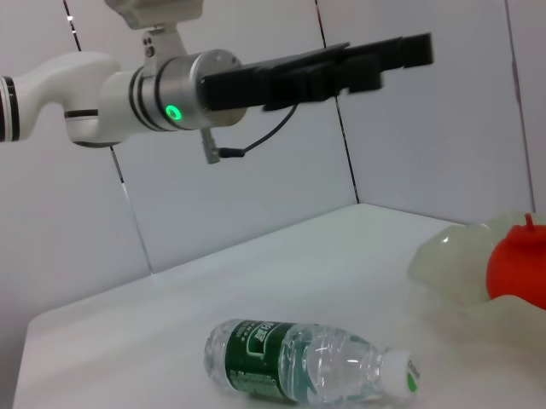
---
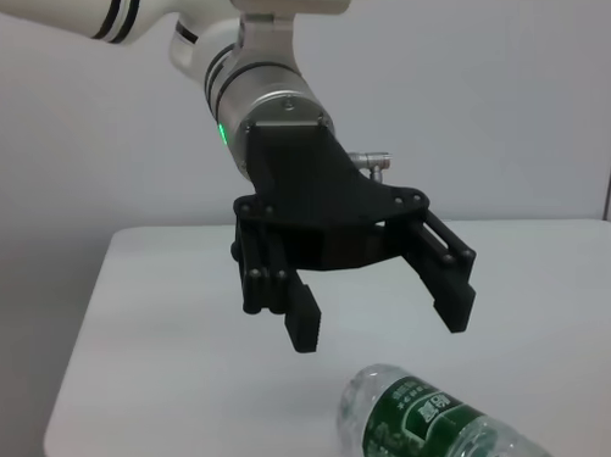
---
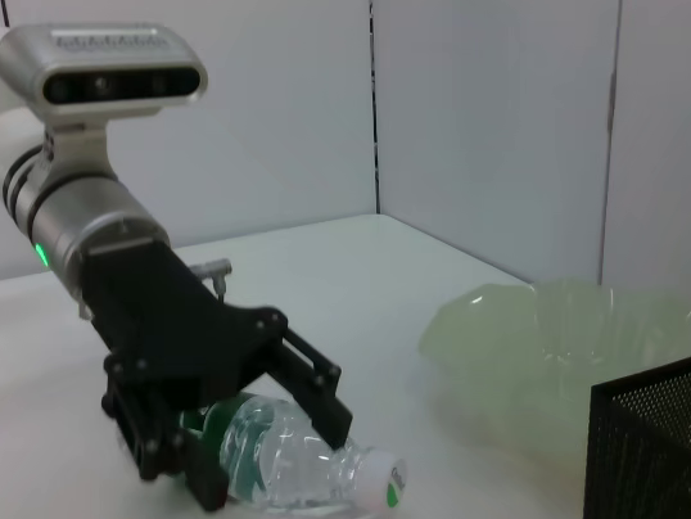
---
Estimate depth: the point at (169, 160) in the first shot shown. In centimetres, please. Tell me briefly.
Depth: 86.2 cm.
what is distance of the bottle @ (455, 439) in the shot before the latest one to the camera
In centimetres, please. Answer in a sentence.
That's 39.5 cm.
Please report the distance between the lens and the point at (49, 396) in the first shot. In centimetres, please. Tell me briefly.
Close to 53.8 cm.
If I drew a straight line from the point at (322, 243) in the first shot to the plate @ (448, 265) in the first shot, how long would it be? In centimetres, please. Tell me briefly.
About 29.5 cm.
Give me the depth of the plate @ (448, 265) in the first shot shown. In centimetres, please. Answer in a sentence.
It's about 53.4 cm away.
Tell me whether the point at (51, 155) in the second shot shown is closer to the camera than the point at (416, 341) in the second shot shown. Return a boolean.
false
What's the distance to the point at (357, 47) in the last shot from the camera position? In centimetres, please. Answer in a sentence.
Its depth is about 95.3 cm.
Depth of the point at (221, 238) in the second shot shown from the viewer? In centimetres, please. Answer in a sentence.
It's about 82.9 cm away.
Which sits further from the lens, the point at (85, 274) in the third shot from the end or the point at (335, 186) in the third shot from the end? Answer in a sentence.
That's the point at (335, 186) in the third shot from the end.
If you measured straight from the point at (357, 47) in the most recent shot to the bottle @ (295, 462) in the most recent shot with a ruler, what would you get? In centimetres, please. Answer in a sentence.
That's roughly 63.8 cm.
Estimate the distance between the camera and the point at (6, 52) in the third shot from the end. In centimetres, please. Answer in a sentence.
That's 75.5 cm.
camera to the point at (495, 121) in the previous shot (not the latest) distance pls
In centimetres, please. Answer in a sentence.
The camera is 86.6 cm from the point at (495, 121) in the previous shot (not the latest).
